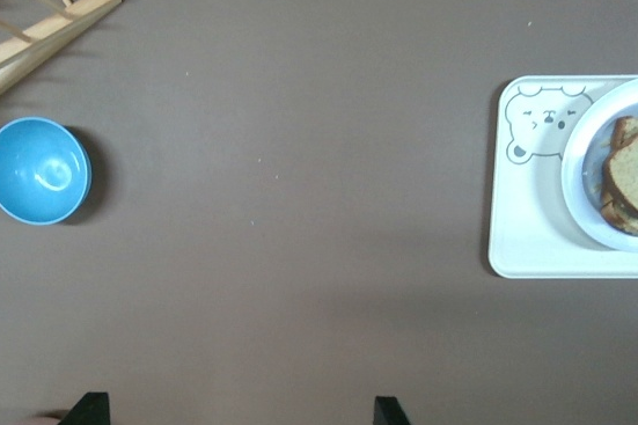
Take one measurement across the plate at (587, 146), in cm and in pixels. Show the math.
True size: about 18.7 cm
Edge pixels: (599, 99), (599, 241)
Size in the image = 241 - 99 = 142 px
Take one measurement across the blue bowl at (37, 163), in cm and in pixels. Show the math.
True size: about 13.5 cm
Edge pixels: (0, 206), (72, 134)
Size in the image = sqrt((72 - 0)^2 + (206 - 134)^2) = 102 px
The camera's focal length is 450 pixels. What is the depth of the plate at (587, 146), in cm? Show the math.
Depth = focal length * true size / size in the image = 450 * 18.7 / 142 = 59.3 cm
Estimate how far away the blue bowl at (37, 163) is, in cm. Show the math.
Depth = focal length * true size / size in the image = 450 * 13.5 / 102 = 59.6 cm
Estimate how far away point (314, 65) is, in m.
0.592
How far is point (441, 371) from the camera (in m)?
0.648
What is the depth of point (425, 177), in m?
0.610
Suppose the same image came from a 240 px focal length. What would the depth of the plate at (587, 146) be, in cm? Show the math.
Depth = focal length * true size / size in the image = 240 * 18.7 / 142 = 31.6 cm
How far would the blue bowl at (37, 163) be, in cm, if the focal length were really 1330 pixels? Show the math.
Depth = focal length * true size / size in the image = 1330 * 13.5 / 102 = 176.0 cm
